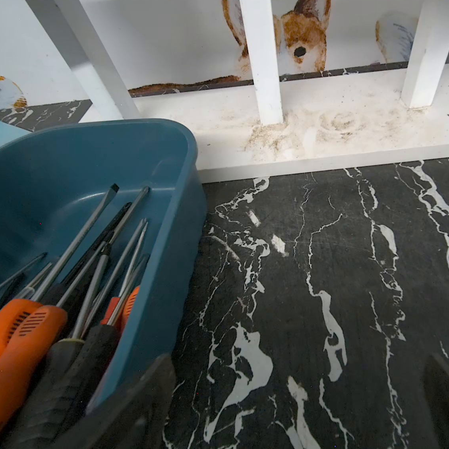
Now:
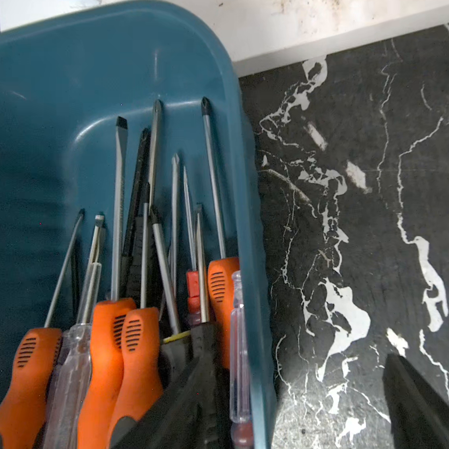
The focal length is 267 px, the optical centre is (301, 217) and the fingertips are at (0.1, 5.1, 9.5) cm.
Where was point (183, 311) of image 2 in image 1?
[91, 326]
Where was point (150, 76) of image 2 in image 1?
[150, 171]
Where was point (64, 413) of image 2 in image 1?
out of view
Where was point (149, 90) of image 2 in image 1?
[144, 178]
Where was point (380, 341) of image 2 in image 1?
[280, 390]
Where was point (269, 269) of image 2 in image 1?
[189, 312]
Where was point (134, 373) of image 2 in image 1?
[12, 356]
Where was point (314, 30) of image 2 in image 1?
[261, 159]
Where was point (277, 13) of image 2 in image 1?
[241, 151]
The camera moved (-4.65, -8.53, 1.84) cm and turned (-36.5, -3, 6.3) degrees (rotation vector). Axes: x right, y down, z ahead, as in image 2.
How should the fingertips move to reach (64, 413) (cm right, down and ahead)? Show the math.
Same point in image 1: out of view, so can't triangulate
Depth ≈ 14.1 cm
Right of the camera ≈ -12.5 cm
Down from the camera ≈ 9.7 cm
Offset = (right, down, depth) - fingertips = (-12.5, 9.7, 14.1) - (0.1, 5.1, 9.5) = (-12.6, 4.6, 4.6) cm
Between the fingers? no
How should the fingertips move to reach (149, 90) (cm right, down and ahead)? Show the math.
Same point in image 1: (144, 178)
Lens distortion: small
Corrected for the turn = (144, 178) rotated by (36.5, 3, -6.3) degrees = (96, -14)
Shift in y = -14 - 90 = -104 px
Pixels from centre = -14 - 217 = -231 px
Depth = (focal length · move down - pixels from centre · move ahead) / shift = (267 · (-8.53) - (-231) · 1.84) / (-104) = (-2277.51 - (-425.04)) / (-104) = -1852.47 / (-104) = 17.8 cm
Right of the camera ≈ -10.0 cm
Down from the camera ≈ -7.9 cm
Offset = (right, down, depth) - fingertips = (-10.0, -7.9, 17.8) - (0.1, 5.1, 9.5) = (-10.1, -13.0, 8.3) cm
Between the fingers? no
